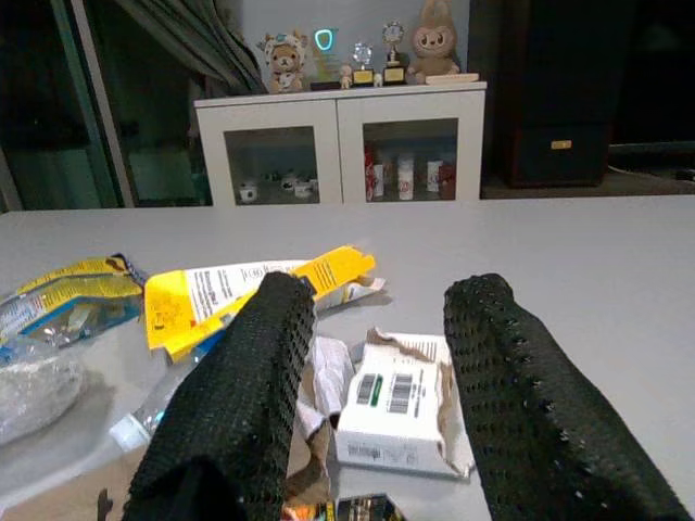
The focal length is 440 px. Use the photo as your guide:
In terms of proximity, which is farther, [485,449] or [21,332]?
[21,332]

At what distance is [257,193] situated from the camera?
127.0cm

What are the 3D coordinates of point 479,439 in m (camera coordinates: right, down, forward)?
(0.026, 0.035, 0.083)

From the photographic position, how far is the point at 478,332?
8.4 centimetres

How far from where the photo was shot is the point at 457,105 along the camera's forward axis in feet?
3.538

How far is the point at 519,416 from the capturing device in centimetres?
6.6

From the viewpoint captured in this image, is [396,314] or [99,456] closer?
[99,456]

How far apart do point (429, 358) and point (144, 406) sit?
181 millimetres

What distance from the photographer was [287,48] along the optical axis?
129.7 centimetres

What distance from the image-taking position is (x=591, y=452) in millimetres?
57

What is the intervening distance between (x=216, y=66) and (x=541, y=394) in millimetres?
1539

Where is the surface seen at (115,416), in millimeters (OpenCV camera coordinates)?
(-160, 113, 304)

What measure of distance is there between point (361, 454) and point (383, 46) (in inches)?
52.65

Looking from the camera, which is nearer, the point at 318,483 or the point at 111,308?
the point at 318,483

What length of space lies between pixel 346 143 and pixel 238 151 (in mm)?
303

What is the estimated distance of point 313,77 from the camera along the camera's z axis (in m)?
1.385

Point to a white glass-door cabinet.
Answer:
[336, 152]

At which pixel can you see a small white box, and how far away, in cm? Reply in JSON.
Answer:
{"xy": [396, 404], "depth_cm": 25.1}

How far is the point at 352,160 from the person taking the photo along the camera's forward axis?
1.157 meters
